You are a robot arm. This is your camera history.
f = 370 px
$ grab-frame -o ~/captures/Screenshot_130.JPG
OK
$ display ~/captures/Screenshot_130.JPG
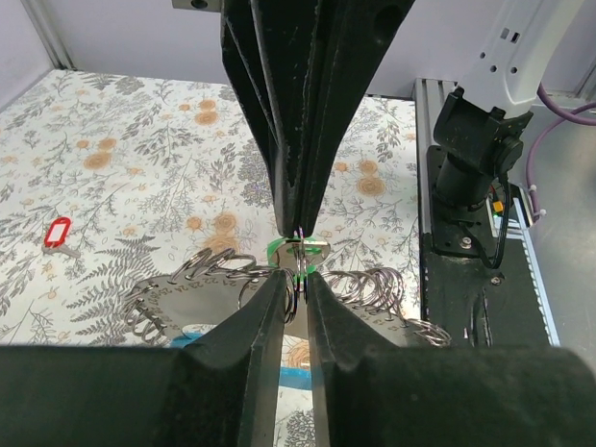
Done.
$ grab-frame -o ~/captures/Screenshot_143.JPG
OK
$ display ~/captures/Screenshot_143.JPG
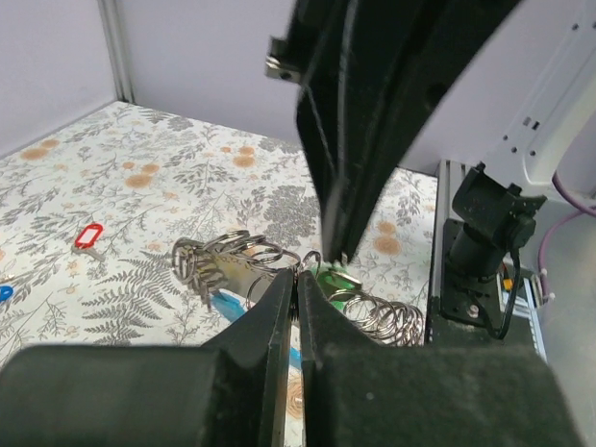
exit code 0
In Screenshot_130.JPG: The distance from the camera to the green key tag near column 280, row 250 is 15 centimeters.
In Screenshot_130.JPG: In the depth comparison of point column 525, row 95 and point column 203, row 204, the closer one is point column 525, row 95.
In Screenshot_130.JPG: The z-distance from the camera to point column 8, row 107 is 66 centimeters.
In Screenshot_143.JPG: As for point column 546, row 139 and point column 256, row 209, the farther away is point column 256, row 209.
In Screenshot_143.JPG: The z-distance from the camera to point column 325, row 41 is 15 centimeters.
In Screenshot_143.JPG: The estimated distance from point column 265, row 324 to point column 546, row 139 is 38 centimeters.
